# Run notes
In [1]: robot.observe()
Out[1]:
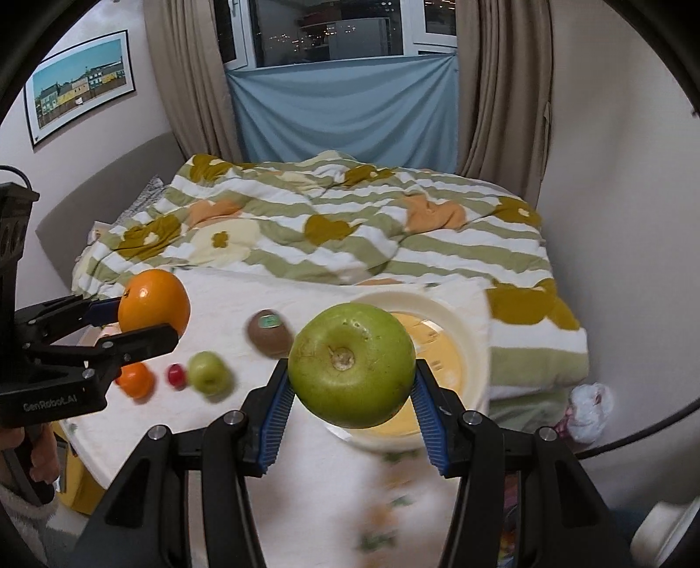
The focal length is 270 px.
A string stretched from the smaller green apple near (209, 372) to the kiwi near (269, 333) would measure 8.7 centimetres.
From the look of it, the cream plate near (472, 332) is 28.5 centimetres from the camera.
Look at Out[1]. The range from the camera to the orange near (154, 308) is 13.0 centimetres.
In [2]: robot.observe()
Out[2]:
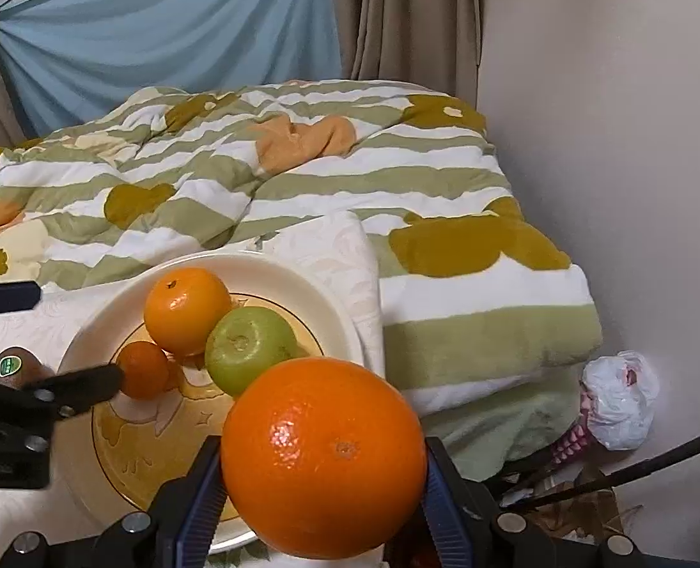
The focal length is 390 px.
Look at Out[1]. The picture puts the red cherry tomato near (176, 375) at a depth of 28.5 centimetres.
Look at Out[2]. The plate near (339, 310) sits 23.0 centimetres from the camera.
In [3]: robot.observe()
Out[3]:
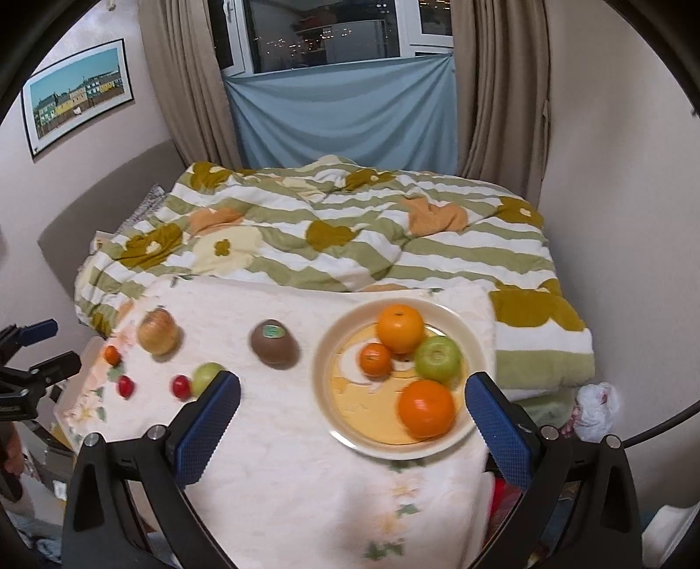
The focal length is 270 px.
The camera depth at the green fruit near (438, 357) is 25.4 centimetres.
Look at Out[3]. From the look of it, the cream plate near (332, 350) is 31.6 centimetres from the camera.
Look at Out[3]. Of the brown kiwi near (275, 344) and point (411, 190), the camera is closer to the brown kiwi near (275, 344).
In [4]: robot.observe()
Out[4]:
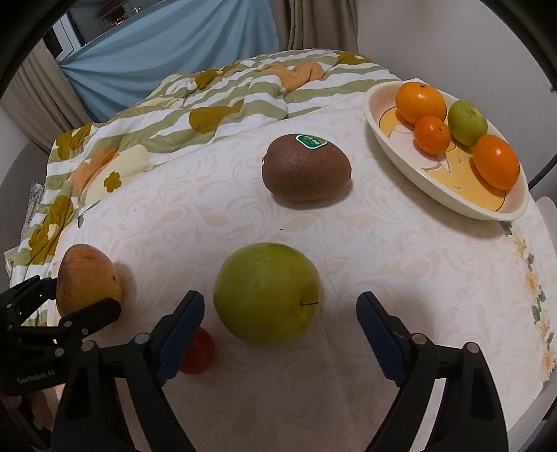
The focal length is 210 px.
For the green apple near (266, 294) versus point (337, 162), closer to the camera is the green apple near (266, 294).
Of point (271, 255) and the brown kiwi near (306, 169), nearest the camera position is point (271, 255).
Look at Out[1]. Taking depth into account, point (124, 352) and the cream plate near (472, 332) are 31.7 centimetres apart.
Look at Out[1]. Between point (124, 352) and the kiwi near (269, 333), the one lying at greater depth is the kiwi near (269, 333).
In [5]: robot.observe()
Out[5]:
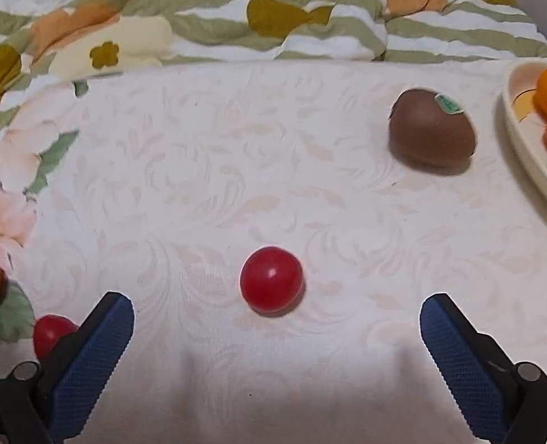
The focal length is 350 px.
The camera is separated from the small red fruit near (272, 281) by 16.5 centimetres.
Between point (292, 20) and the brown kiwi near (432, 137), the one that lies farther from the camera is point (292, 20).
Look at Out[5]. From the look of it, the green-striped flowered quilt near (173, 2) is 66.4 centimetres from the camera.
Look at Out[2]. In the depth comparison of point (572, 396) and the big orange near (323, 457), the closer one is the big orange near (323, 457).
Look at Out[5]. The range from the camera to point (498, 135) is 23.0 centimetres.
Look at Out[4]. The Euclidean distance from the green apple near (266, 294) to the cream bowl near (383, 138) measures 13.6 centimetres.
